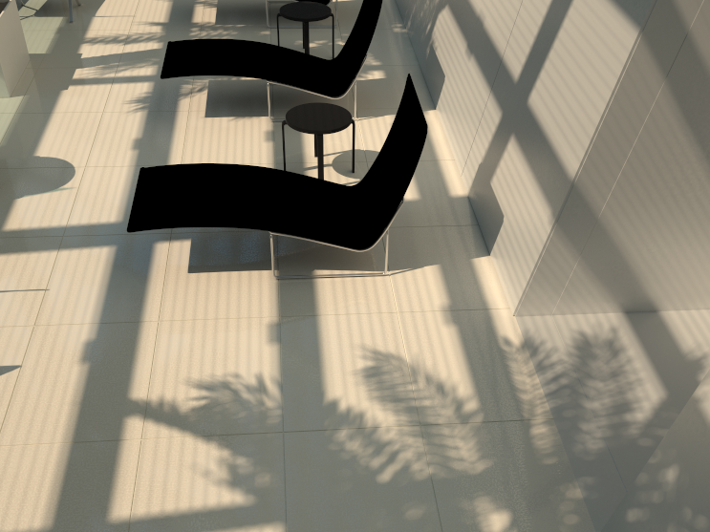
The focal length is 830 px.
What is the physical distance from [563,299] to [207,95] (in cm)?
466

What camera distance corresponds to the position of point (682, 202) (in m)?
5.43

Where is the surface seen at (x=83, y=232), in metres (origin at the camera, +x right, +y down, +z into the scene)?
(-2.11, -0.24, 6.65)

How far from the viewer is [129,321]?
18.8 feet

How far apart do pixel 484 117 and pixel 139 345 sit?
3.46 metres

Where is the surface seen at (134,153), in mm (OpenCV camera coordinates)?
(-1978, -985, 7778)

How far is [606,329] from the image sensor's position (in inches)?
226

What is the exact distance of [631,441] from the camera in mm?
4822

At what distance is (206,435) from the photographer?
4819 mm

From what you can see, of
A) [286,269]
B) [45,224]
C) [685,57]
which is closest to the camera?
[685,57]

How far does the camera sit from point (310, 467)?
182 inches

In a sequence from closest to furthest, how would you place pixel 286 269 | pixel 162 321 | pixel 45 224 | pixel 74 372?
pixel 74 372 → pixel 162 321 → pixel 286 269 → pixel 45 224

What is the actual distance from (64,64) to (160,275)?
4291 mm

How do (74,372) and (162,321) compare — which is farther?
(162,321)

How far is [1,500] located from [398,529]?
214 centimetres

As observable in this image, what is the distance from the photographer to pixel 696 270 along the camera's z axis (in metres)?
5.75

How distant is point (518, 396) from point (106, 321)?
2.81 meters

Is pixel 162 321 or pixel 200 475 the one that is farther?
pixel 162 321

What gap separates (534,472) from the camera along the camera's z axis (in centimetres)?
460

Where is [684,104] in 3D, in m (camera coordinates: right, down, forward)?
(1.94, -0.93, 5.07)

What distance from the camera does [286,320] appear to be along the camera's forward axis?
18.9 ft

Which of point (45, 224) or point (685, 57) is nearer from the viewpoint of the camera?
point (685, 57)

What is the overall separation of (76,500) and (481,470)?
2.23 meters
